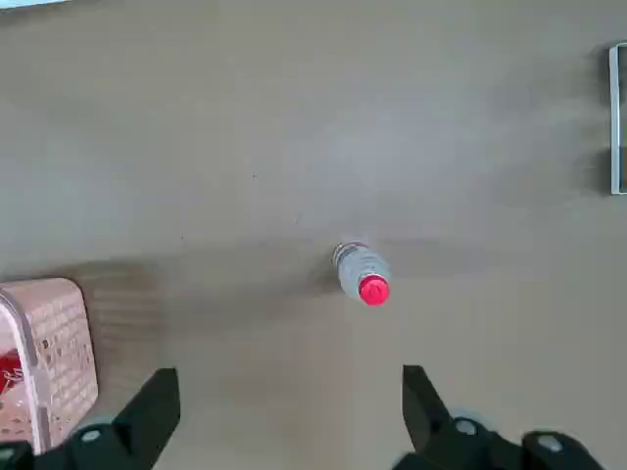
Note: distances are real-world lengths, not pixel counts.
The segment joining the spot at pixel (x=359, y=273) and the spot at pixel (x=77, y=220) has a length of 48 centimetres.
Comparing the spot at pixel (x=359, y=273) and the spot at pixel (x=586, y=264), the more distant object is the spot at pixel (x=586, y=264).
The z-distance from the camera to the spot at pixel (x=77, y=220) is 62 centimetres.
Straight-line distance, the spot at pixel (x=182, y=365) to the spot at pixel (x=63, y=62): 53 centimetres.
